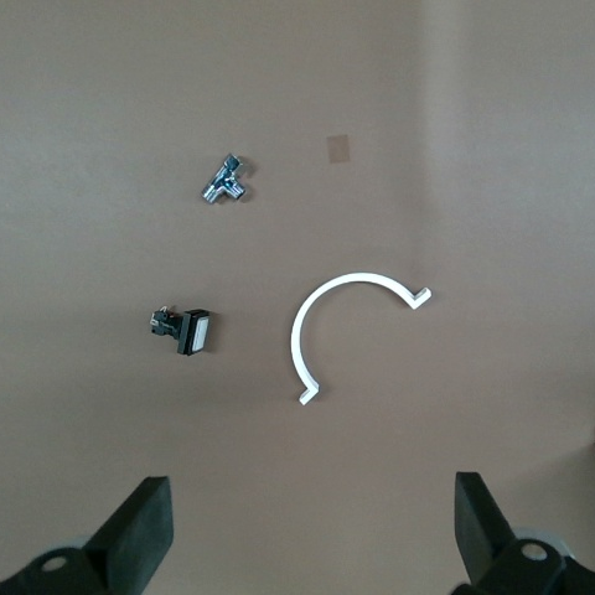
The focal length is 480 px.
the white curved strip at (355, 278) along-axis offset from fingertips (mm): 400
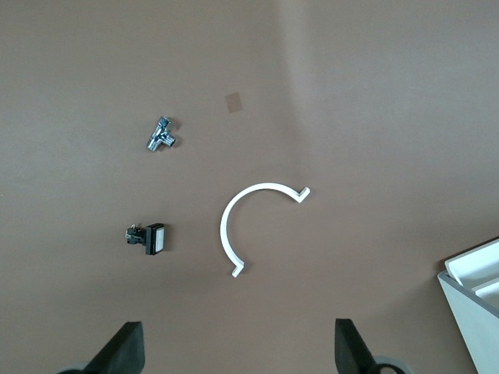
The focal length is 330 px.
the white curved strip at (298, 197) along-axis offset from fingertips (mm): 390
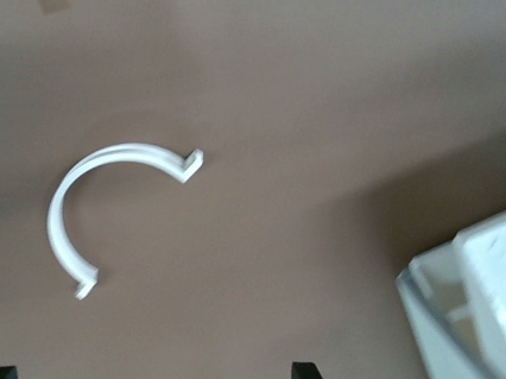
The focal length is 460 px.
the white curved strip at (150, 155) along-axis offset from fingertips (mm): 285
